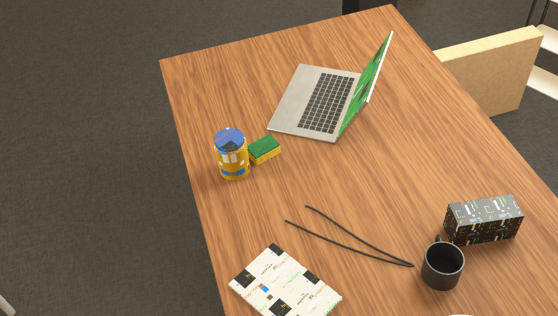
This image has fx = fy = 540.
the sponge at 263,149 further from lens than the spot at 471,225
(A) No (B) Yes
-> B
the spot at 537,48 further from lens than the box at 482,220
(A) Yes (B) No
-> A
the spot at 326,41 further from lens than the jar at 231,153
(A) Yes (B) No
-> A
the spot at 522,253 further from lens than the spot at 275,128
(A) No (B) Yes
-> A
